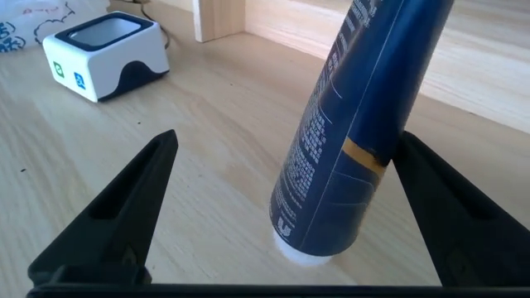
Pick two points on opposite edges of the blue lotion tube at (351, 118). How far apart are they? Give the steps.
True span ≈ 3.9 cm
Opposite edges: (309, 101), (398, 138)
Span in pixels = √((398 - 309)² + (138 - 101)²) = 96 px
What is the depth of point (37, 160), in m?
0.246
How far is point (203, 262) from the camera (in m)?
0.181
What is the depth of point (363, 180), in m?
0.116
